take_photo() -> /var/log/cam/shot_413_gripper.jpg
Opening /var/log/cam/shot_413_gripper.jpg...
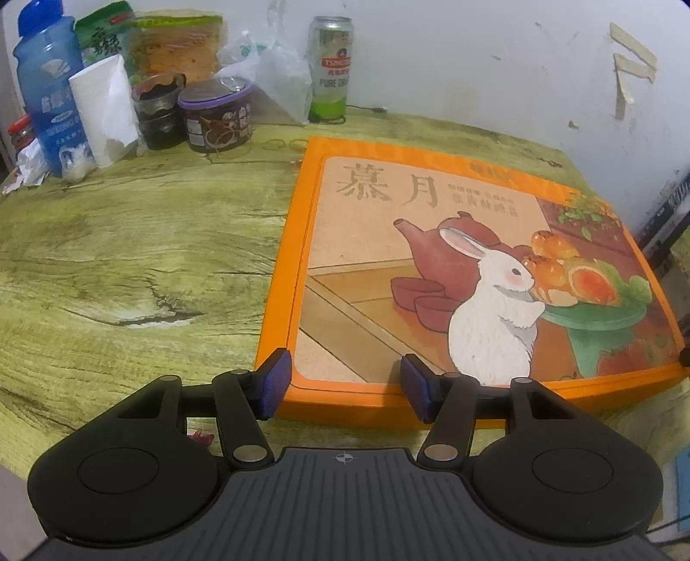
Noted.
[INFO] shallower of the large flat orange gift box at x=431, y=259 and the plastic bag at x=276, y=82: The large flat orange gift box.
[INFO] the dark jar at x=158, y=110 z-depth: 33 centimeters.
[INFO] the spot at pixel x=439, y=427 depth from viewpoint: 7 centimeters.
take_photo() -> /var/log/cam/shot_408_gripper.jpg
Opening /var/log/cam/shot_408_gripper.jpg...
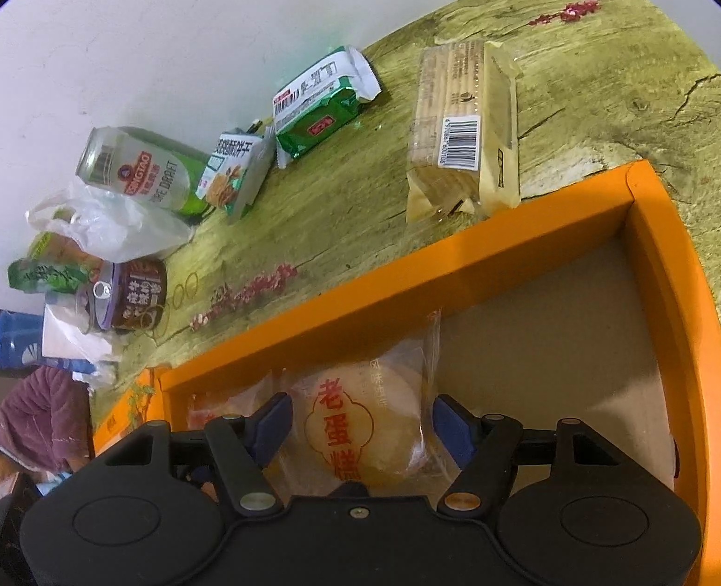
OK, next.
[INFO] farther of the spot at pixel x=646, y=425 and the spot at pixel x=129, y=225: The spot at pixel x=129, y=225.
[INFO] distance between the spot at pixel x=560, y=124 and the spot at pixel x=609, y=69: 6 centimeters.
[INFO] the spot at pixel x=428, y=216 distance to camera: 18 centimeters.
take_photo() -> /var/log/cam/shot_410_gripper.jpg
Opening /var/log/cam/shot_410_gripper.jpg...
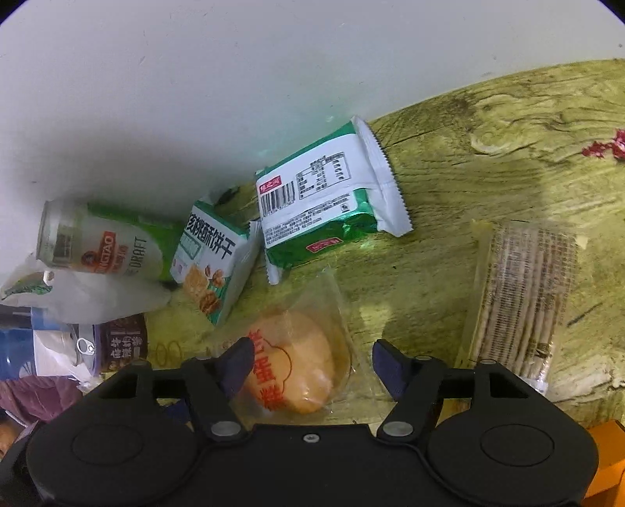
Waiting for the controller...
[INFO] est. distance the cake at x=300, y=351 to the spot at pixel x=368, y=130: 15 centimeters.
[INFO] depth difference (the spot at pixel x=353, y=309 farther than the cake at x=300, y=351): 3 centimeters.
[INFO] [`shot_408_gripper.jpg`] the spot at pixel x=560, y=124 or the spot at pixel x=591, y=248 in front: The spot at pixel x=591, y=248.
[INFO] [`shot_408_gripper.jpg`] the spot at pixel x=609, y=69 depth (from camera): 14 centimeters.
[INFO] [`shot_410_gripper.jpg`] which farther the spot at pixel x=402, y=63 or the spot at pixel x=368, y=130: The spot at pixel x=368, y=130.
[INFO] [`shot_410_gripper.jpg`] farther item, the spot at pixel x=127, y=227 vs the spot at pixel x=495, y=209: The spot at pixel x=127, y=227.
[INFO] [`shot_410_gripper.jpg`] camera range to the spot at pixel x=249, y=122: 18 centimeters.
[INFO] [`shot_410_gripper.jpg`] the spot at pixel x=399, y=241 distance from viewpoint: 18 centimeters.
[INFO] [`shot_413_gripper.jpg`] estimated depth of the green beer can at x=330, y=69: 38 centimeters.
